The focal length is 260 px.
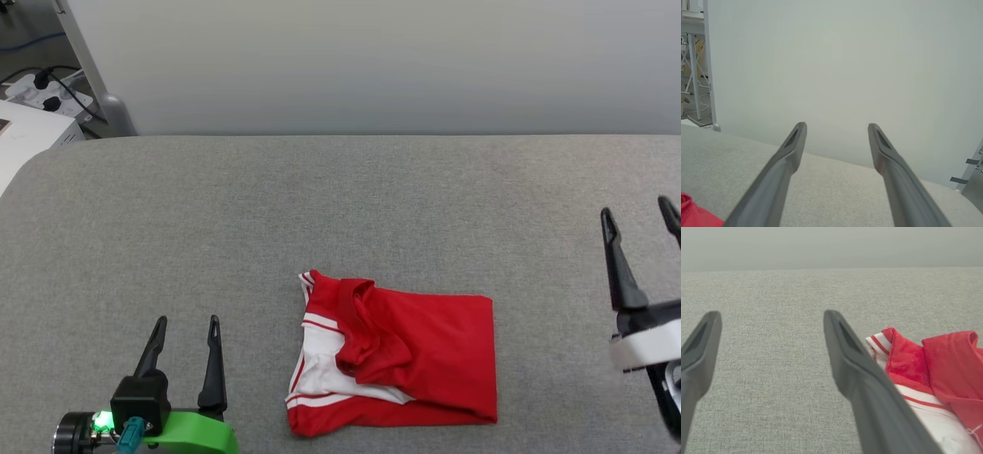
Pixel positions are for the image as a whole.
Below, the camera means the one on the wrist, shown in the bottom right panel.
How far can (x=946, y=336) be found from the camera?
255 millimetres

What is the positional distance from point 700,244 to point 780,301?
430mm

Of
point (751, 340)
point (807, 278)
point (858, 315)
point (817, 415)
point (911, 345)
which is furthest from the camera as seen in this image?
point (807, 278)

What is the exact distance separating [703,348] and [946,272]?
0.492 m

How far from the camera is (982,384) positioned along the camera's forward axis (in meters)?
0.226

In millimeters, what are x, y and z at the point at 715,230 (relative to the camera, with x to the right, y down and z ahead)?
(-293, -284, 597)

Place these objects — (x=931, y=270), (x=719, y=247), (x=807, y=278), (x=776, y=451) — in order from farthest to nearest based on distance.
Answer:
(x=719, y=247), (x=931, y=270), (x=807, y=278), (x=776, y=451)

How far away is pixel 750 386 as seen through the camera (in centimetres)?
24.5

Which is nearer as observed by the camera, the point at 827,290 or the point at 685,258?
the point at 827,290

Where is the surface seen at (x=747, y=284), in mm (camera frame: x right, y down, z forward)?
(-132, -88, 391)

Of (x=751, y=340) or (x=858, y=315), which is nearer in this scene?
(x=751, y=340)

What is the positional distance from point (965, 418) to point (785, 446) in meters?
0.134

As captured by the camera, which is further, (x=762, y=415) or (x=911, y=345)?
(x=911, y=345)

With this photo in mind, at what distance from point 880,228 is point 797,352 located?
498 millimetres

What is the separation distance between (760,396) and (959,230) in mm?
668

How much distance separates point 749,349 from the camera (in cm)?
27.9

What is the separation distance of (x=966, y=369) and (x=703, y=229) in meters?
0.636

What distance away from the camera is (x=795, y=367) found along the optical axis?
26.8 centimetres

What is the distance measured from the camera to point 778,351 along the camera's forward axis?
0.281 meters

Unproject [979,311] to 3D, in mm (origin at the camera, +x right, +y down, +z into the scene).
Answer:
(183, -40, 381)

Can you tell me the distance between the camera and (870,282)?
0.429m

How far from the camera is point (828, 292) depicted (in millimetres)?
387

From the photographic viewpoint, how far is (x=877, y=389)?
7.8 centimetres
